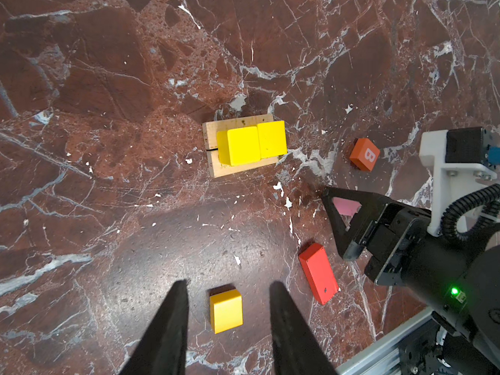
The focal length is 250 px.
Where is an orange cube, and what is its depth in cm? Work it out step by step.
Pixel: (365, 155)
Endpoints: (358, 167), (371, 141)
Apparent size = sqrt((371 - 358)^2 + (167 - 141)^2) = 29 px
Actual size ≈ 3.5 cm
Distance from the camera = focal length * actual size / apparent size = 250 * 3.5 / 29 = 30.2 cm
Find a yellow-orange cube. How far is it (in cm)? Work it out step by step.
Pixel: (225, 303)
Endpoints: (210, 311), (242, 310)
Apparent size = sqrt((242 - 210)^2 + (311 - 310)^2) = 32 px
Actual size ≈ 3.3 cm
Distance from the camera = focal length * actual size / apparent size = 250 * 3.3 / 32 = 25.8 cm
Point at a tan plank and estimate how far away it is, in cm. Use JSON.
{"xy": [212, 126], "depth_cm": 24.4}
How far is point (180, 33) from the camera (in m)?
0.245
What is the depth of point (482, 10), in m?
0.448
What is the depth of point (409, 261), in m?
0.219
